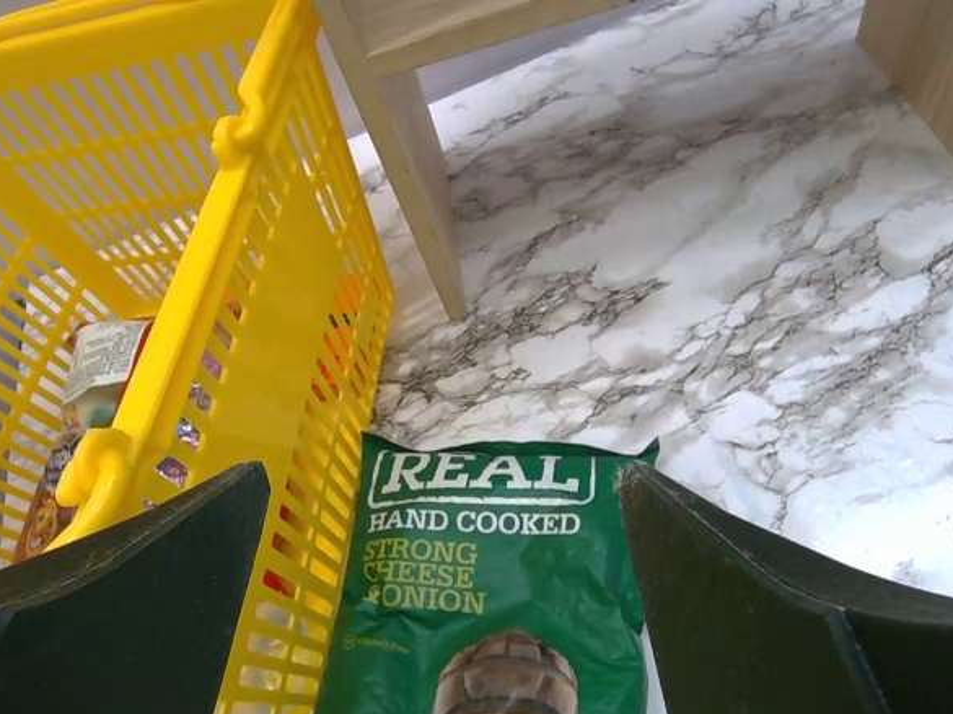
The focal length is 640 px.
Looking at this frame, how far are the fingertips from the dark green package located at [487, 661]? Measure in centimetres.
20.3
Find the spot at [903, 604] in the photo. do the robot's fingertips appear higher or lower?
higher
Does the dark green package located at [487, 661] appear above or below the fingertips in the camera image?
below
